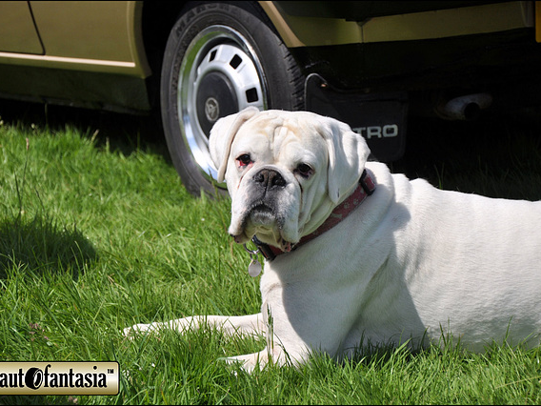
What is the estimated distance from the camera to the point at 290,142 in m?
2.46

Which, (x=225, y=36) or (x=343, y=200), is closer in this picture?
(x=343, y=200)

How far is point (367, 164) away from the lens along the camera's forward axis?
2835mm

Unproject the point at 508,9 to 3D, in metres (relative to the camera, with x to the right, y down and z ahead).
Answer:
(1.08, -0.88, 3.11)

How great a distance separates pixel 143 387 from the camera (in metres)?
2.31

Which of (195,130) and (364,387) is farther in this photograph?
(195,130)

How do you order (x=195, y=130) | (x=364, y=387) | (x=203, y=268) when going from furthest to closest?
(x=195, y=130) → (x=203, y=268) → (x=364, y=387)

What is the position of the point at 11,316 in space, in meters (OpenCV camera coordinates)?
(-1.07, 0.47, 2.84)

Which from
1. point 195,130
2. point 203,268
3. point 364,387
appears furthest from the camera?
point 195,130

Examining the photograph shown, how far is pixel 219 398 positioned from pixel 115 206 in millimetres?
2110

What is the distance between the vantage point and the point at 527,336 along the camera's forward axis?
247cm

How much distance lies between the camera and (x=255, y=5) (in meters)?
3.62

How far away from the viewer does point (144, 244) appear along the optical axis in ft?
11.7

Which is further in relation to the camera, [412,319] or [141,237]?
[141,237]

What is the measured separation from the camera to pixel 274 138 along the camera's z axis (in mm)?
2500

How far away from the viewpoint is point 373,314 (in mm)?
2586

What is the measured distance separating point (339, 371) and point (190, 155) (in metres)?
2.13

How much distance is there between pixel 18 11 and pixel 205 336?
316cm

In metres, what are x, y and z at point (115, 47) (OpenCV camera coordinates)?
(-0.97, -0.98, 4.30)

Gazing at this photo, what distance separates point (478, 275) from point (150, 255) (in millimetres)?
1669

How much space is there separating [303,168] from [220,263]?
924mm

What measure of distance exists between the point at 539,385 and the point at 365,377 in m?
0.56

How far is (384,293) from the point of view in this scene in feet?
8.42
